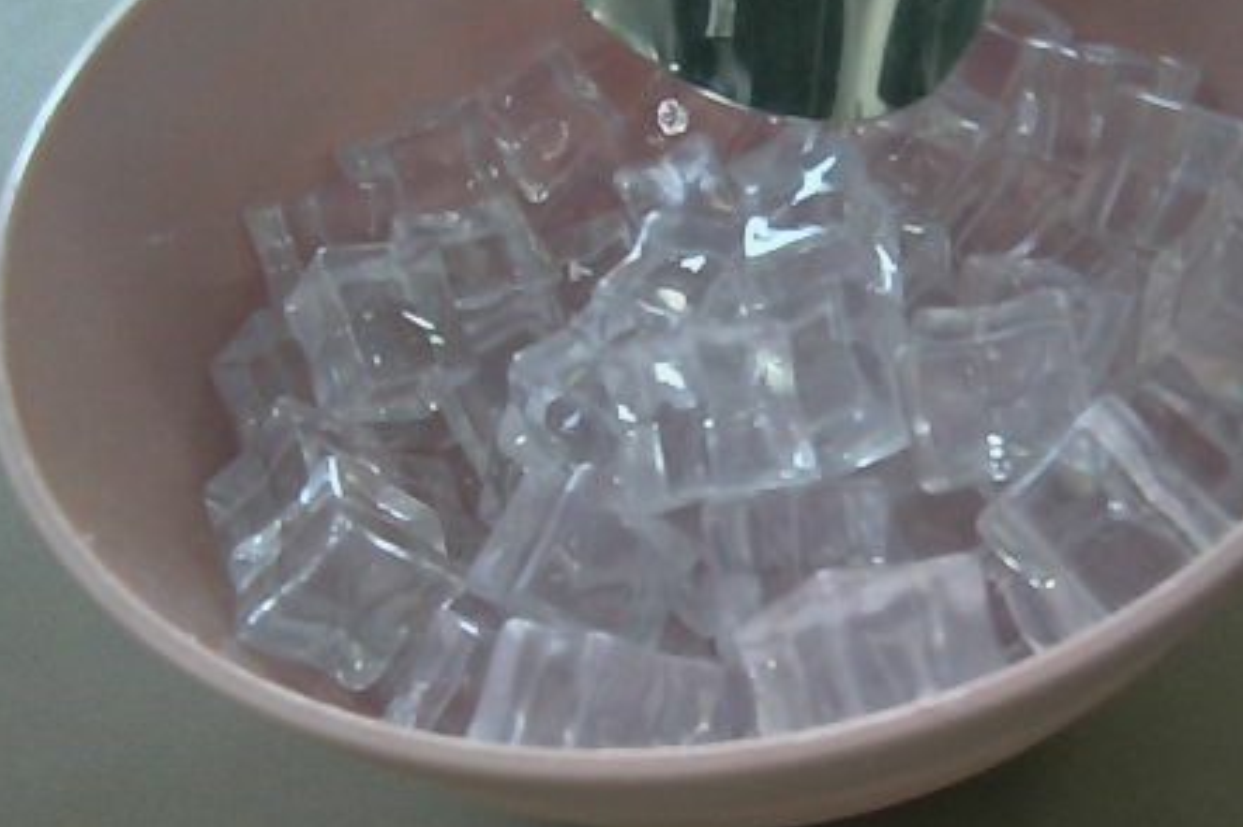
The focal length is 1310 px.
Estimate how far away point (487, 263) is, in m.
0.232
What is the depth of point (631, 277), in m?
0.217
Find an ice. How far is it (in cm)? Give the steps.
Pixel: (561, 687)
Edge pixels: (488, 678), (721, 716)
Span in pixels = sqrt((721 - 488)^2 + (716 - 678)^2) = 236 px
Real span: about 3.2 cm
Depth = focal length * real span / span in pixels = 1310 * 3.2 / 236 = 17.8 cm
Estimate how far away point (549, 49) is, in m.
0.249
